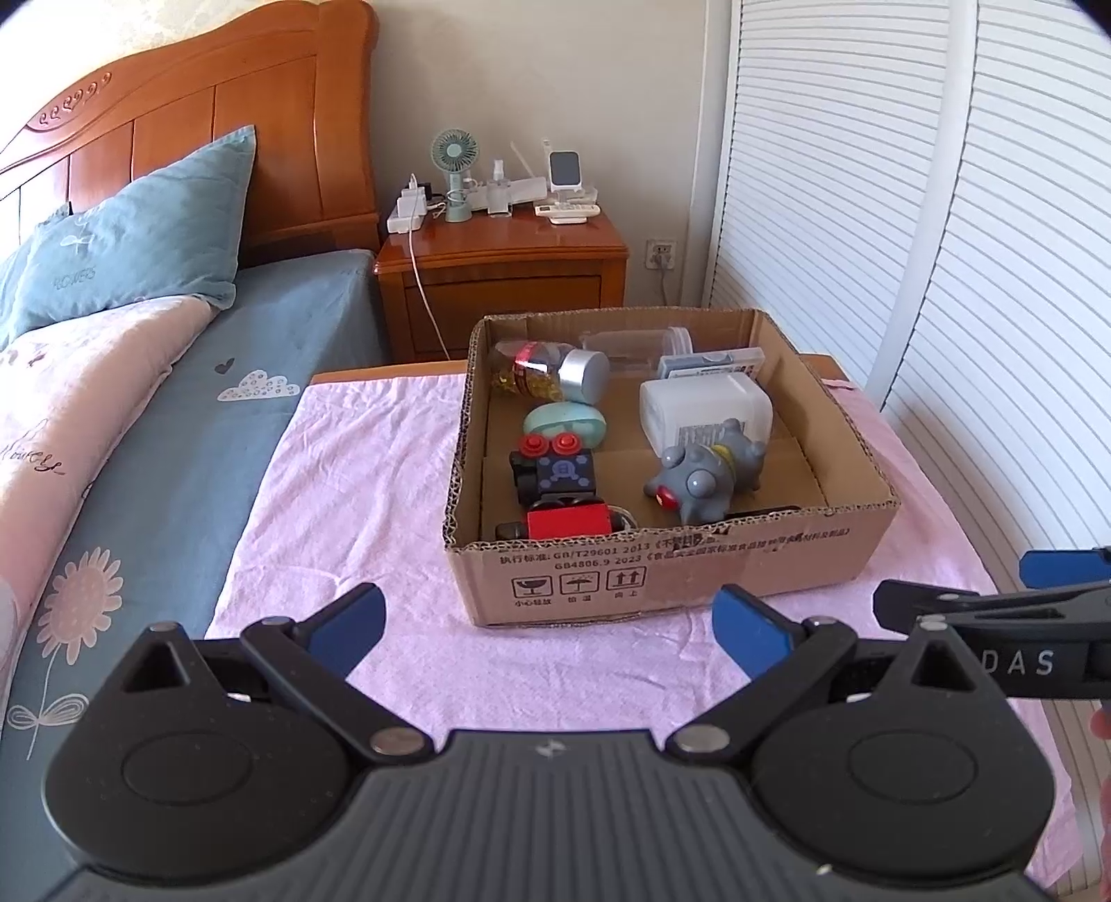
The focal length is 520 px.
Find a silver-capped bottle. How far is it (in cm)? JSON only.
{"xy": [556, 372], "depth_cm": 37.2}
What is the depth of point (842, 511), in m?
0.241
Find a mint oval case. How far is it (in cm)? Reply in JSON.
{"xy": [564, 424], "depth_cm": 36.7}
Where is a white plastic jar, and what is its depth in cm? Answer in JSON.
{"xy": [702, 410], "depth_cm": 34.2}
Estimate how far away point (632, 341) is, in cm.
41.0
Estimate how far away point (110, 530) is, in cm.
43.4
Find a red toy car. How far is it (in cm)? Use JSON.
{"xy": [566, 521], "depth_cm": 26.0}
